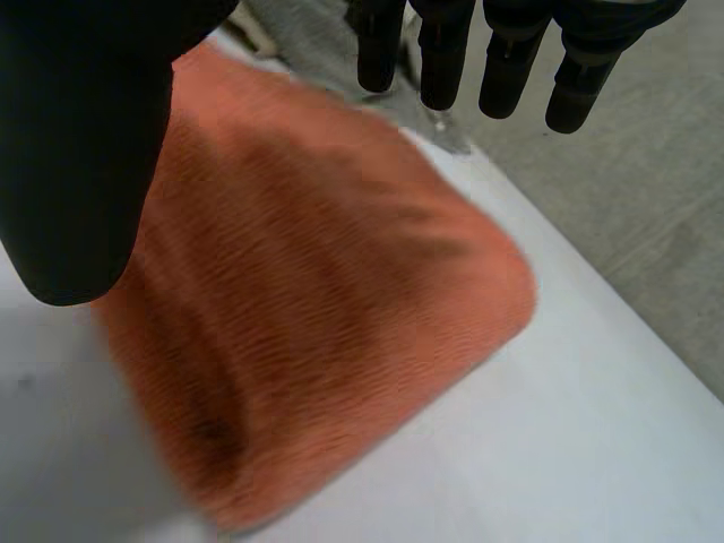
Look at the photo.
1. How far is pixel x=275, y=50 from where the picture was taken? No need to be exact.
16 inches.
2. Which is the far one, pixel x=664, y=414 or pixel x=568, y=169?
Pixel x=568, y=169.
3. Is pixel x=706, y=93 nearer the camera than pixel x=634, y=356, or is it the reverse?
Pixel x=634, y=356.
4. how about pixel x=566, y=413, is it farther than 24 inches from the camera
Nope.
5. How far into the scene is pixel x=559, y=450, counting from the camera? No need to be exact.
10 inches.
6. Straight-line distance, pixel x=634, y=356 to pixel x=706, y=93? No need to be exact.
14 inches.
